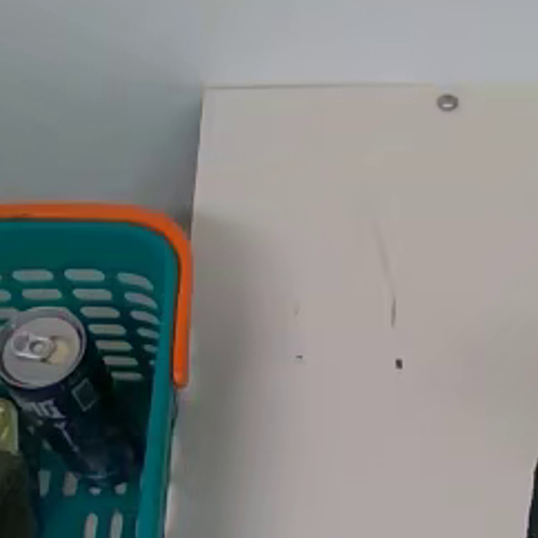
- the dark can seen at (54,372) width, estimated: 53 mm
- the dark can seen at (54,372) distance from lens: 493 mm
